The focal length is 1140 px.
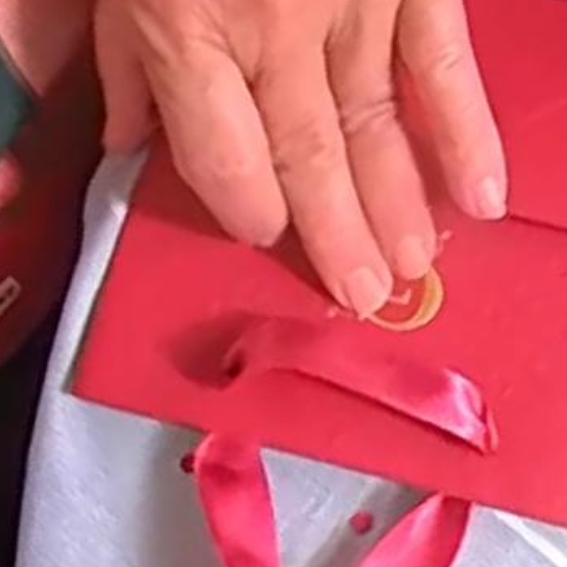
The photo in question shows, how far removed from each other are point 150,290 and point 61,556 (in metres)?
0.068

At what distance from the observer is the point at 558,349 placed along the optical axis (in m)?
0.284

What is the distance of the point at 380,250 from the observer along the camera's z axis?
11.09 inches

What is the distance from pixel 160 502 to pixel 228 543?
0.026m

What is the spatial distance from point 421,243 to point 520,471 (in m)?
0.061

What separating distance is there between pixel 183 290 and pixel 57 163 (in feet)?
0.240

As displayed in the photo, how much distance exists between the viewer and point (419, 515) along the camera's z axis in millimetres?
279

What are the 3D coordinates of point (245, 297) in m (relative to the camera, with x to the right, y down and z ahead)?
(-0.010, 0.003, 0.290)

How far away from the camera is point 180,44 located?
238mm

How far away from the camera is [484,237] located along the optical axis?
0.294 metres

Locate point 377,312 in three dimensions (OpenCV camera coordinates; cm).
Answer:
(2.4, 0.7, 28.9)

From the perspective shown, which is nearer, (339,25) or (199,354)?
(339,25)

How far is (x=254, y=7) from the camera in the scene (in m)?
0.233

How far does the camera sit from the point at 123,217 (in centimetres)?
29.9

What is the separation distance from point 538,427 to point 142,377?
99 millimetres

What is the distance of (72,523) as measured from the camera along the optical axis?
0.935 ft

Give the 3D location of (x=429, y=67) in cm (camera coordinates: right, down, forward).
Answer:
(3.2, -4.8, 25.0)

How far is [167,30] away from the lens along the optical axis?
23.8cm

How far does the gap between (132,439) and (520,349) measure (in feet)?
0.327
